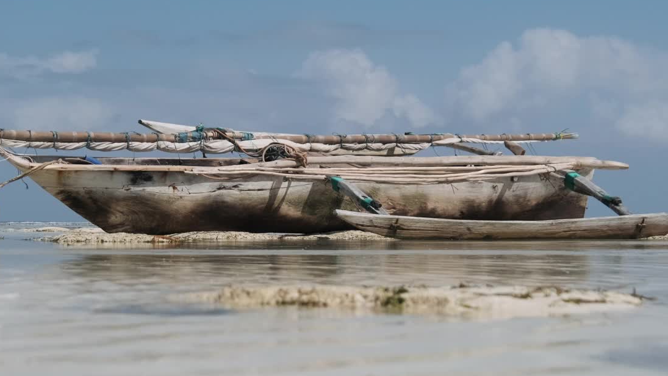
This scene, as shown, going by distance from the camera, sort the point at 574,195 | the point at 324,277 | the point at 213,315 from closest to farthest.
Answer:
1. the point at 213,315
2. the point at 324,277
3. the point at 574,195

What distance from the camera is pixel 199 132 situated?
15813mm

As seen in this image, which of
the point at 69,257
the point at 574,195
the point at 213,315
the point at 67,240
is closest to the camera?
the point at 213,315

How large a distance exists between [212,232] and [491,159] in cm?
539

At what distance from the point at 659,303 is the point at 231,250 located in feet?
20.9

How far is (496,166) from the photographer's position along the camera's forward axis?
14842 millimetres

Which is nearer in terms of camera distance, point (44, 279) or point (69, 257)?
point (44, 279)

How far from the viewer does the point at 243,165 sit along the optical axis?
14.1 meters

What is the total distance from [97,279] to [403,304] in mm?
2541

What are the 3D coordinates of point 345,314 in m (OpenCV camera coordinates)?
(0.05, 0.58, 3.78)

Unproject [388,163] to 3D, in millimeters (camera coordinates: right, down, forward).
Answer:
(977, -444, 14684)

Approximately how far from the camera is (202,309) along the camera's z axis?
3.97 metres

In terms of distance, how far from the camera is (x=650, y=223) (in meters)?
13.3

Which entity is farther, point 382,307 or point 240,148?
point 240,148

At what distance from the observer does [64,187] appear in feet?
45.3

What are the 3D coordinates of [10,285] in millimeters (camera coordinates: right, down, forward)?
(-2105, 634, 5384)

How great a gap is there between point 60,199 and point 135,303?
10.4 m

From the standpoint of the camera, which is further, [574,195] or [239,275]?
[574,195]

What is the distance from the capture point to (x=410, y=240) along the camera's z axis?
12.8m

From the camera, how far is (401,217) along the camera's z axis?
1241cm

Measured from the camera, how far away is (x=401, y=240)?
13.1m

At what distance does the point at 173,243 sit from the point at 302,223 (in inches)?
111

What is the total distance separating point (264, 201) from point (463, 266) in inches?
305
